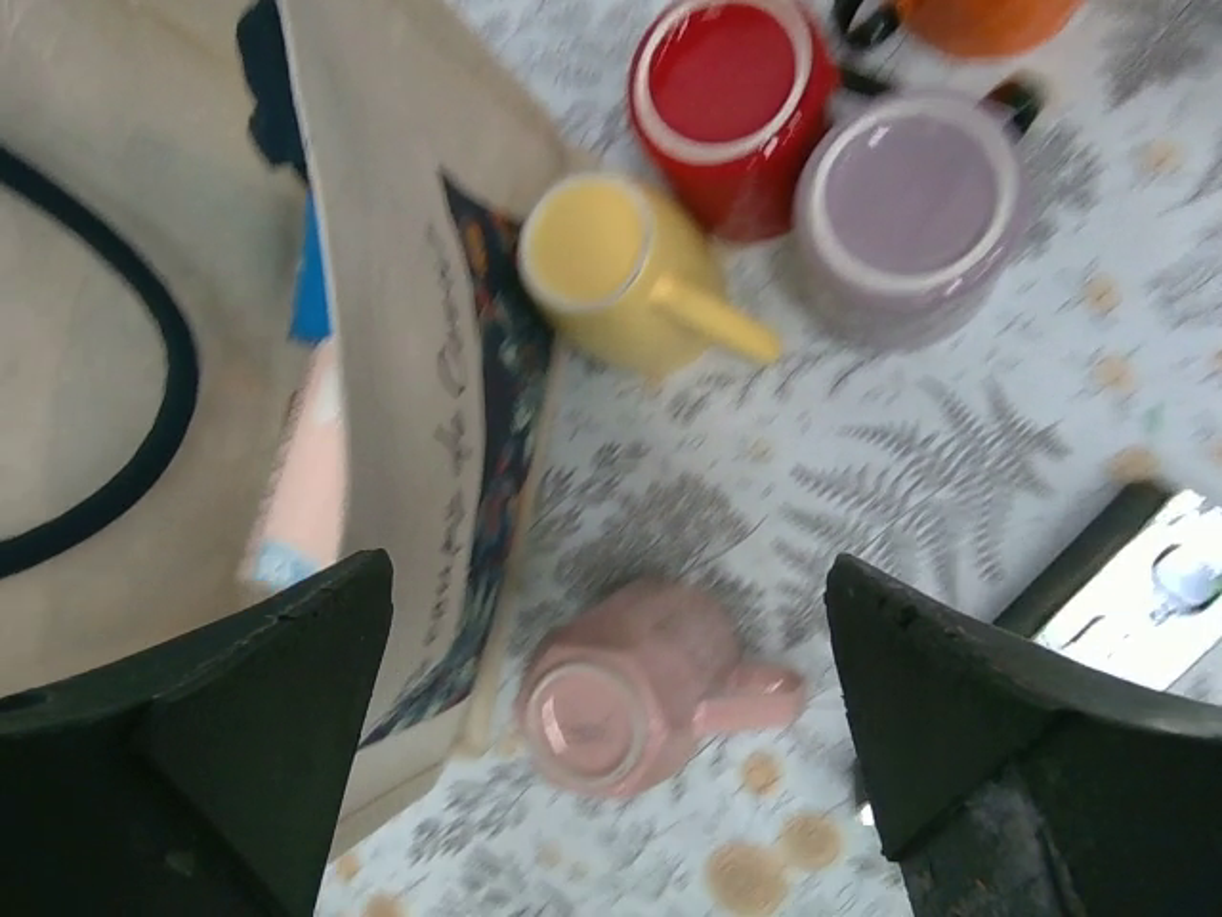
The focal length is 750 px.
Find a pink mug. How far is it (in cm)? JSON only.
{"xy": [646, 677], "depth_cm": 27.7}
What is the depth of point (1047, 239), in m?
0.33
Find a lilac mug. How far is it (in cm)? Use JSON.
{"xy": [909, 205], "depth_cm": 27.3}
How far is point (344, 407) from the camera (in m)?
0.17
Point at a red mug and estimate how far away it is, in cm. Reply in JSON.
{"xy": [732, 77], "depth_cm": 29.2}
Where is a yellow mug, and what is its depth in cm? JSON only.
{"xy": [617, 266], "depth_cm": 28.9}
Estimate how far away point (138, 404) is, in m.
0.33
